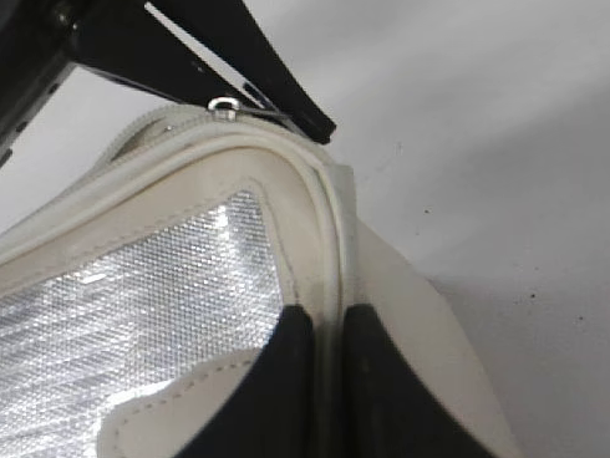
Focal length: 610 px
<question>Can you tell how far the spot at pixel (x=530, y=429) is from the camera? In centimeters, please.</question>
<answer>Estimated at 20.3 centimeters.</answer>
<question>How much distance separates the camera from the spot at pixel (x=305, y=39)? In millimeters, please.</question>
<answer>The spot at pixel (x=305, y=39) sits about 334 millimeters away.</answer>
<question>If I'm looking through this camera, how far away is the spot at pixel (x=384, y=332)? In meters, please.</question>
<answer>Looks like 0.105 meters.</answer>
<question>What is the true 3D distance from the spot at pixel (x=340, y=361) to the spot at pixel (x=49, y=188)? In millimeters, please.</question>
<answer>About 300 millimeters, straight-line.</answer>
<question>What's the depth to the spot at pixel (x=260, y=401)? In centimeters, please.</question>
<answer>The camera is 8.5 centimeters from the spot at pixel (x=260, y=401).</answer>
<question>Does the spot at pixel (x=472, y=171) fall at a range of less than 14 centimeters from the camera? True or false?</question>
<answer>False.</answer>
